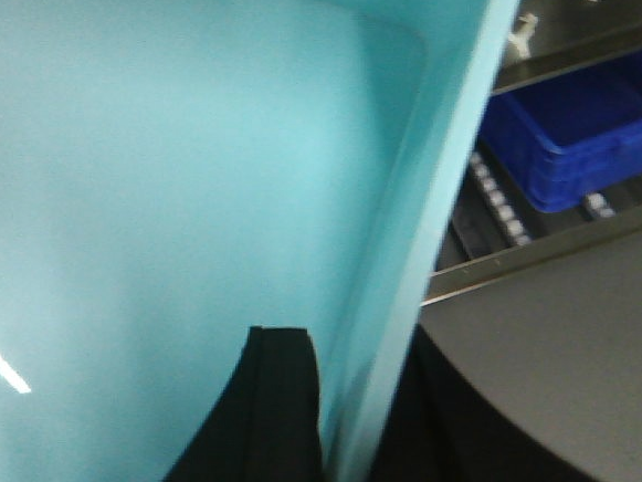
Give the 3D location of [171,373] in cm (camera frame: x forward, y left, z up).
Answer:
(16.8, 4.5, -4.0)

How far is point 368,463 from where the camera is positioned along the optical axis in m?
0.08

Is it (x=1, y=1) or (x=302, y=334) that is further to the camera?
(x=1, y=1)

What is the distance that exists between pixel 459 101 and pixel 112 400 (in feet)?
0.43

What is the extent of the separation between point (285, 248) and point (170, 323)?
0.136ft

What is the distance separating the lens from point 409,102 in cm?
16.4

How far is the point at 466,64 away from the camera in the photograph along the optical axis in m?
0.10

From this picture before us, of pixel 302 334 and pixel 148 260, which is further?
pixel 148 260

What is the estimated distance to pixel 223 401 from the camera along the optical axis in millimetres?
86

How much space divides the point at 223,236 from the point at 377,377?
0.314 ft

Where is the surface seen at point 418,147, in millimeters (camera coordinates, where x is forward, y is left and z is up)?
(133, -24, 23)

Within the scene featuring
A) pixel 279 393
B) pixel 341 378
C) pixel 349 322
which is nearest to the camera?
pixel 279 393

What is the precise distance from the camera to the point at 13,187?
6.63 inches

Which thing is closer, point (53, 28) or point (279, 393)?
point (279, 393)

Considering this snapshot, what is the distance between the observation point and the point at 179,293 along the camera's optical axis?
170 millimetres

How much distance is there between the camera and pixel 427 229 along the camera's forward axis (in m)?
0.10

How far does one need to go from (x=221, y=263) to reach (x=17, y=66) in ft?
0.28

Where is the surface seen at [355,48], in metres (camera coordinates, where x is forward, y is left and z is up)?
(0.167, -0.011, 0.060)

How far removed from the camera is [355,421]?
0.281 ft

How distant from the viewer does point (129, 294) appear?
0.17 meters

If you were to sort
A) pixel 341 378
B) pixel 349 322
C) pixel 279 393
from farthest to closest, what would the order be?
1. pixel 349 322
2. pixel 341 378
3. pixel 279 393

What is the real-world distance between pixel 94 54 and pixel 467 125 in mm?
125

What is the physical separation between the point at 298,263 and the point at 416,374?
84 mm
